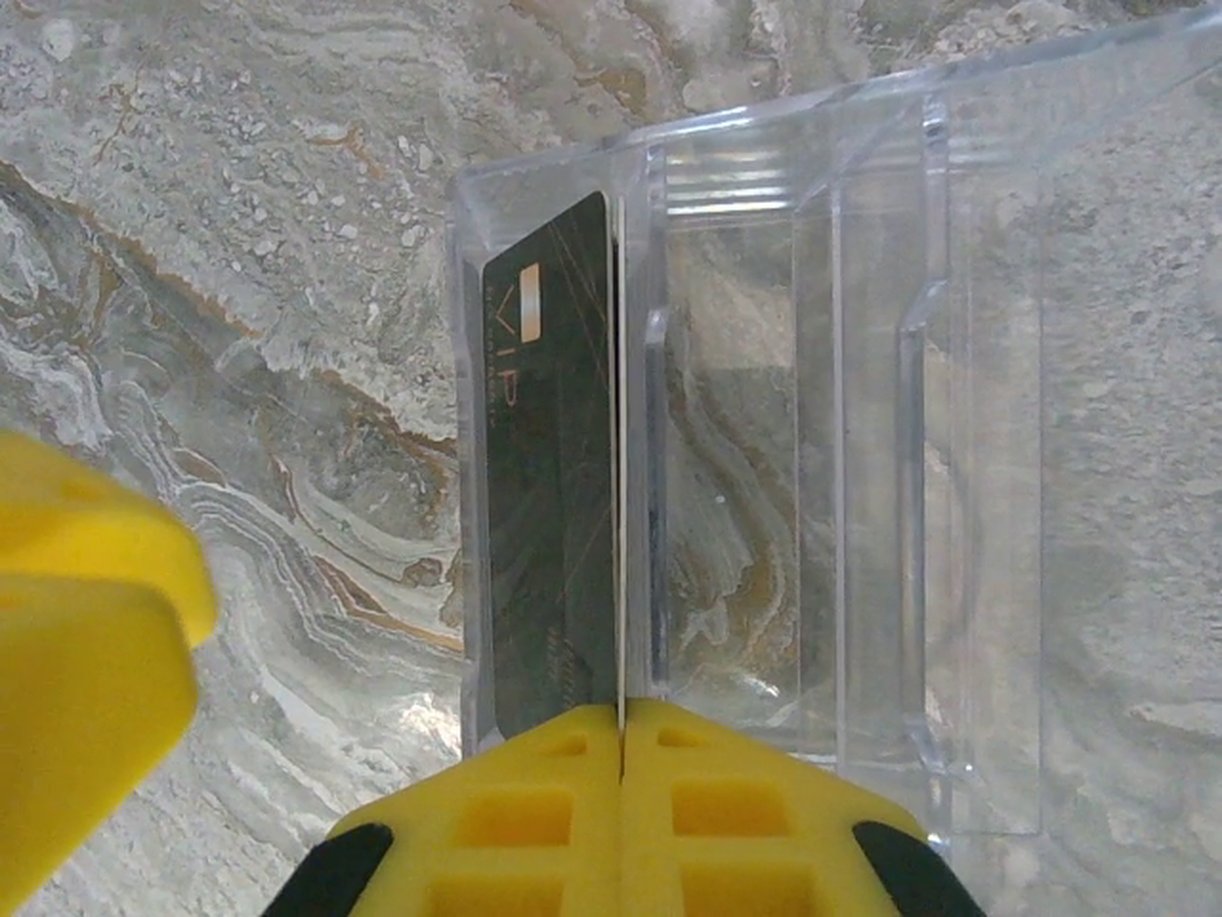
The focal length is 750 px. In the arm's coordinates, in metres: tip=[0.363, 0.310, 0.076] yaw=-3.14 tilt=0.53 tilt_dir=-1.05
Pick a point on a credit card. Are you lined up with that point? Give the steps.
Credit card: at (548, 306)
Where the gripper would land: (700, 639)
Gap right in the picture ≈ -0.012 m
Gap up in the picture ≈ 0.058 m
Picture right, in the arm's axes = (cos(yaw), sin(yaw)) = (cos(-3.14), sin(-3.14)) = (-1.000, -0.002)
Picture up, in the arm's axes = (-sin(yaw), cos(yaw)) = (0.002, -1.000)
Move = gap right × picture right + gap up × picture up = -0.012 × (-1.000, -0.002) + 0.058 × (0.002, -1.000) = (0.012, -0.058) m
Target = tip + move = (0.363, 0.310) + (0.012, -0.058) = (0.375, 0.252) m
Length of the move = √(0.012² + (-0.058)²) = 0.059 m
Lined up (within 0.02 m)? 0.059 ≥ 0.02, so no
